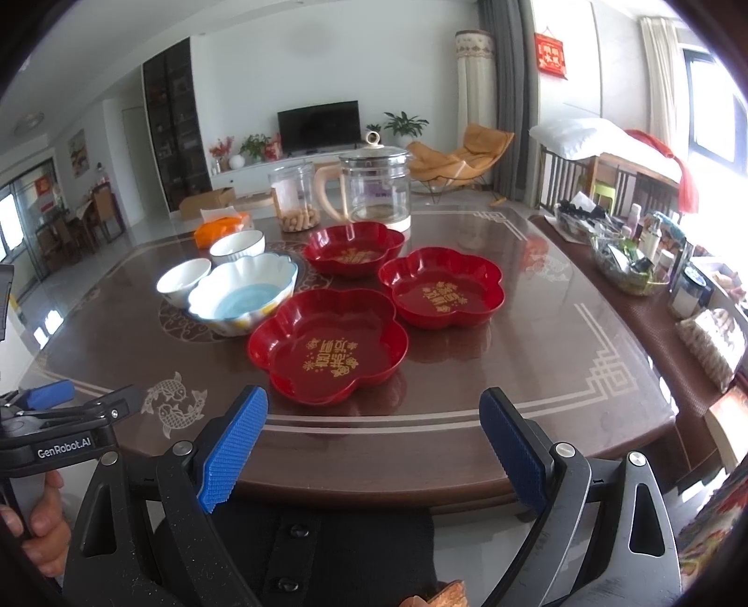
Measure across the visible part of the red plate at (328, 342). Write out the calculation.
True size ≈ 16.2 cm
Opposite edges: (268, 371), (395, 312)
Size in the image = √((395 - 268)² + (371 - 312)²) = 140 px
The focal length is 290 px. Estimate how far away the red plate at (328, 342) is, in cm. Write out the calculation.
Depth = focal length · true size / size in the image = 290 · 16.2 / 140 = 33.6 cm
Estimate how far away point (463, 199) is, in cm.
226.4
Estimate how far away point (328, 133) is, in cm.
256.6
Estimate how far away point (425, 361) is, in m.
0.321
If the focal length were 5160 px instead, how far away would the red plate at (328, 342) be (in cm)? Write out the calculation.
Depth = focal length · true size / size in the image = 5160 · 16.2 / 140 = 597.1 cm
